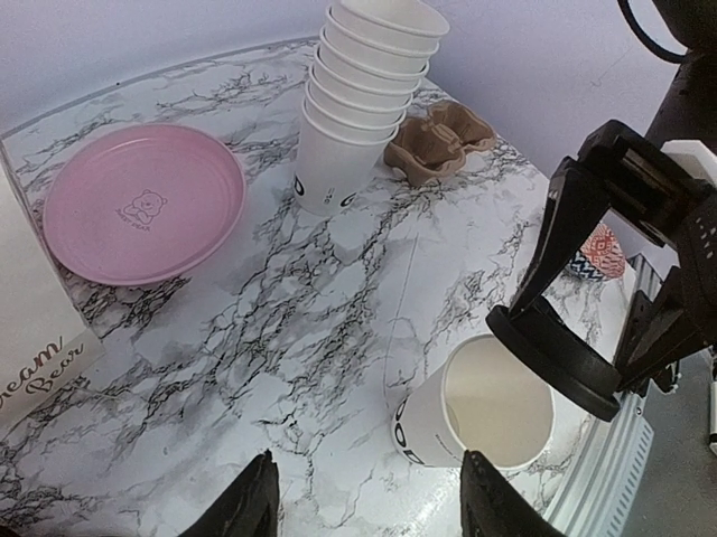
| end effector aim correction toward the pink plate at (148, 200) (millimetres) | 210 left / 20 up |
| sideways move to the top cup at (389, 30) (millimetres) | 13 right |
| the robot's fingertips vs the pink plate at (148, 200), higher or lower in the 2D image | lower |
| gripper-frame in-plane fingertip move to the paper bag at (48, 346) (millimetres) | 200 left / 27 down |
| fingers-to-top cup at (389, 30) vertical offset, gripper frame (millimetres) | 143 up |
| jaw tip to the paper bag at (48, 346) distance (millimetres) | 217 |
